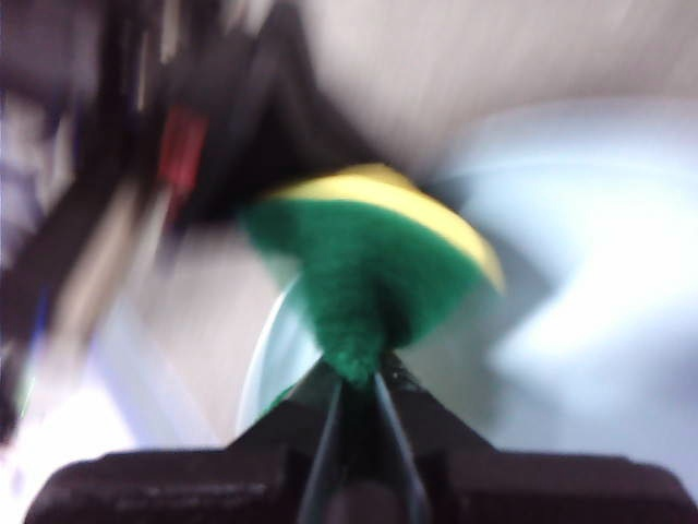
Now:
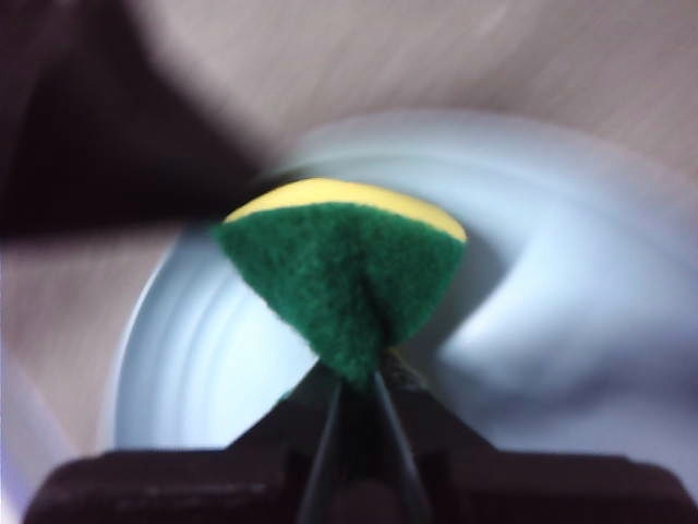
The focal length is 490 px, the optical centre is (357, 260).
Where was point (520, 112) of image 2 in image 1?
[670, 94]
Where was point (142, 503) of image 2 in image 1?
on the gripper
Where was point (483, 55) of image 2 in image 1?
[624, 32]
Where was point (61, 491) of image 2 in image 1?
on the gripper
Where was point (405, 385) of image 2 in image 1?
on the gripper
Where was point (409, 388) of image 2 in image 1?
on the gripper
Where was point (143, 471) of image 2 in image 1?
on the gripper
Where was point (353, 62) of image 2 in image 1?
[477, 46]
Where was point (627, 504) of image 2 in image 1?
on the gripper
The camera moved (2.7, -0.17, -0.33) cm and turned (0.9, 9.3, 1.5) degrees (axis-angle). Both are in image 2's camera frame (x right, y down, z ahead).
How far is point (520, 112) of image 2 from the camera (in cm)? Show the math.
In image 1: (670, 94)
Lens distortion: small
With the camera's turn undone = (670, 94) rotated by (-0.9, -9.3, -1.5) degrees = (563, 109)
Shift in x = 563 − 520 = 43 px
Pixels from centre = 563 − 357 = 206 px
Depth = (focal length × move right − pixels from centre × move ahead) ÷ shift = (490 × 2.7 − 206 × (-0.33)) ÷ 43 = (1323 − (-67.98)) ÷ 43 = 1390.98 ÷ 43 = 32.3 cm
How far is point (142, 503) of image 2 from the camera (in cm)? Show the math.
In image 1: it moves with the camera, so can't triangulate
Depth ≈ 5.4 cm
